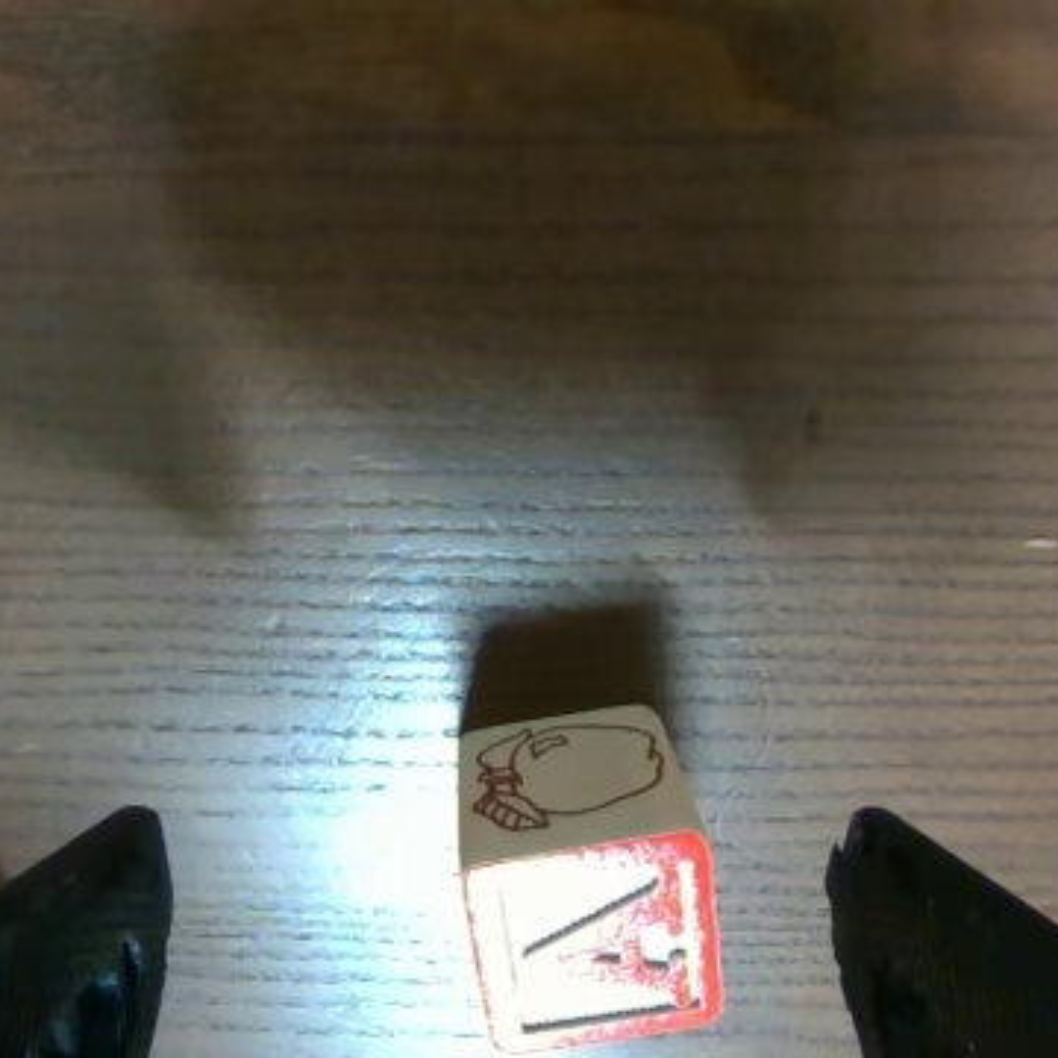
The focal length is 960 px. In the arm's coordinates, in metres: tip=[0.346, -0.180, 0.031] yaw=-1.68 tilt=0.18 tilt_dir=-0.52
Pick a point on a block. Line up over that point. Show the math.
Block: pixel (583, 918)
Spot straight below the gripper: (468, 688)
Gap right in the picture ~ 0.012 m
Gap up in the picture ~ -0.014 m
Picture right, in the arm's axes = (cos(yaw), sin(yaw)) = (cos(-1.68), sin(-1.68)) = (-0.109, -0.994)
Picture up, in the arm's axes = (-sin(yaw), cos(yaw)) = (0.994, -0.109)
Move = gap right * picture right + gap up * picture up = 0.012 * (-0.109, -0.994) + (-0.014) * (0.994, -0.109) = (-0.015, -0.010) m
Target = tip + move = (0.346, -0.180) + (-0.015, -0.010) = (0.331, -0.190) m
Length of the move = sqrt((-0.015)**2 + (-0.010)**2) = 0.018 m
Already lined up (within 0.02 m)? 0.018 < 0.02, so yes
